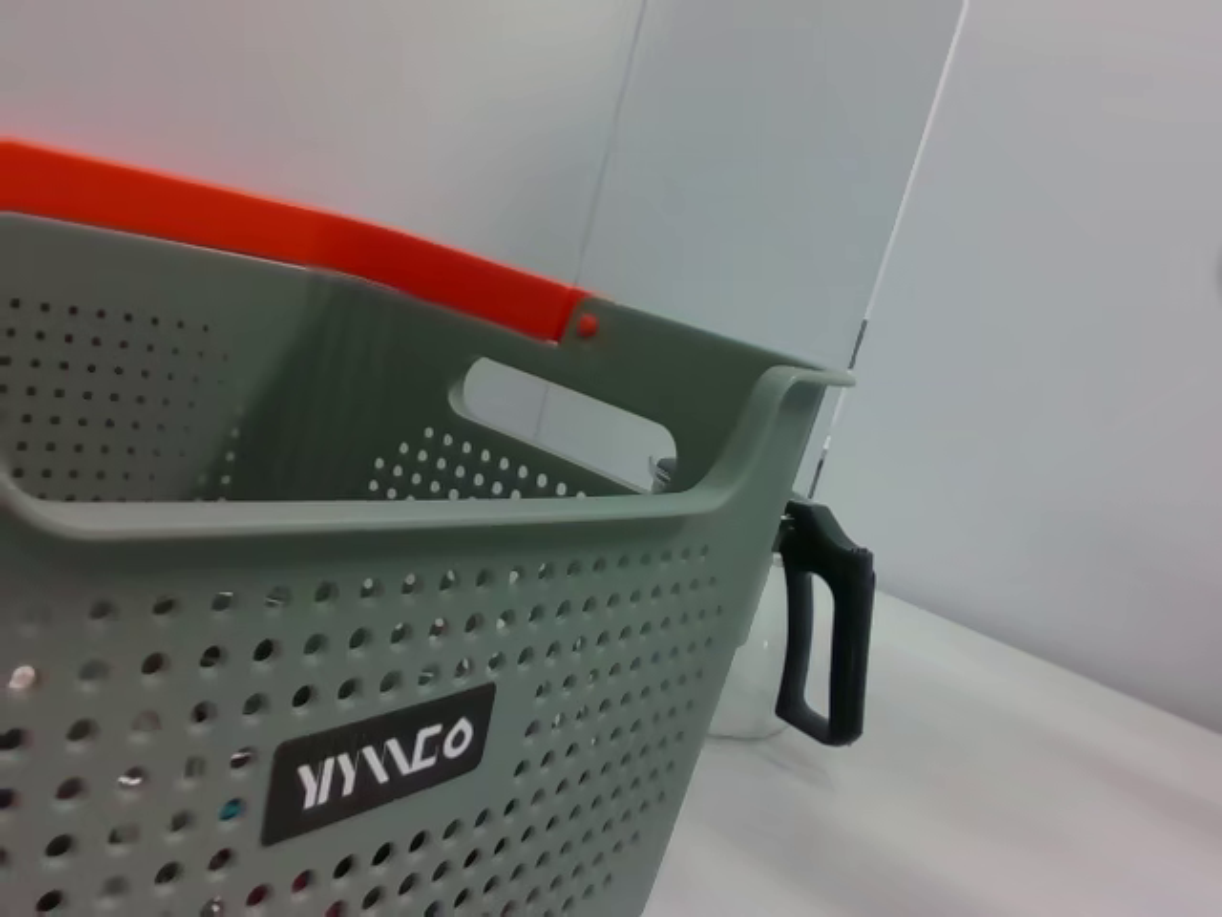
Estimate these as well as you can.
i need the depth for the black handle near 816,545
Measure in cm. Don't use digits.
Fifty-four centimetres.
The black handle near 816,545 width (cm)? Don't use digits.
Four centimetres.
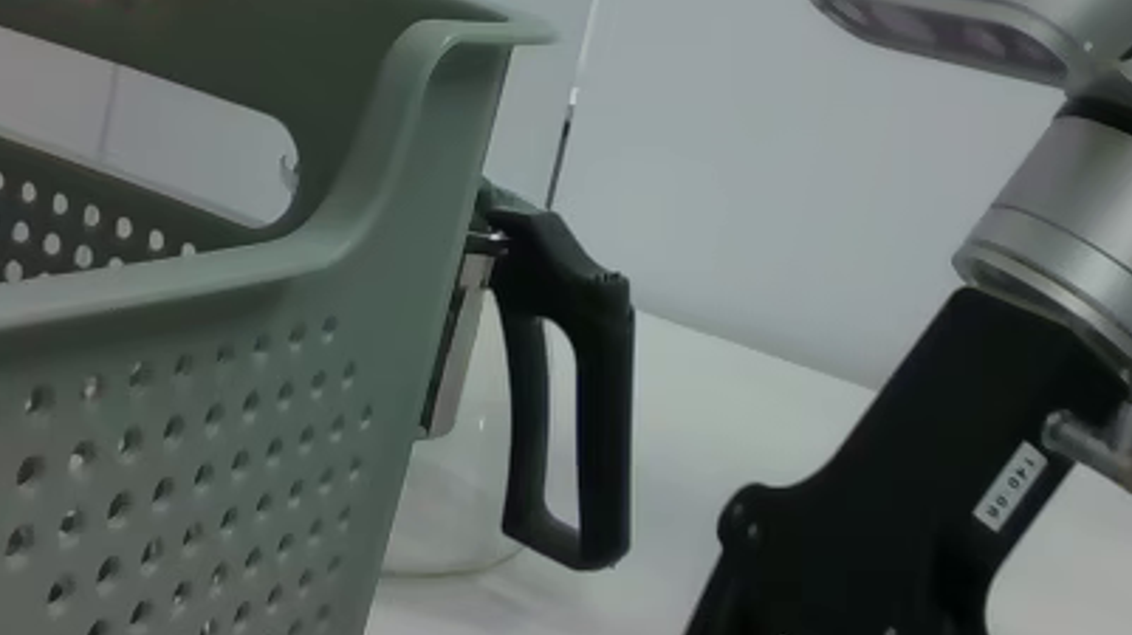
i need the depth for the black handle near 546,280
Measure in cm. Don't use digits.
Fifty-two centimetres.
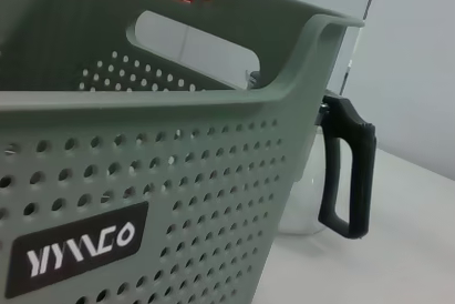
i need the depth for the black handle near 341,123
Measure in cm. Don't use digits.
Fifty-three centimetres.
